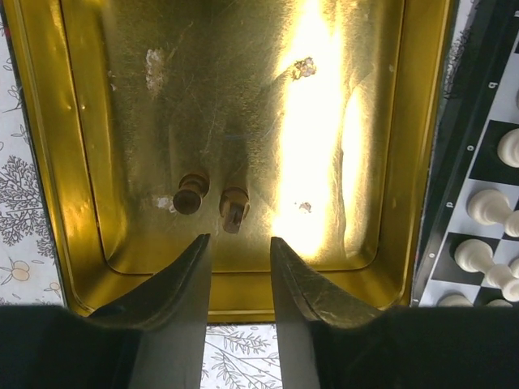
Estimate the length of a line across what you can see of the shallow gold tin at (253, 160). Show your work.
True span ≈ 16.6 cm
Endpoints: (37, 160), (428, 160)
Apparent span = 428 − 37 = 391 px
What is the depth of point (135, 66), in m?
0.178
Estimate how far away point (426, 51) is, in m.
0.148
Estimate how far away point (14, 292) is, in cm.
22.7
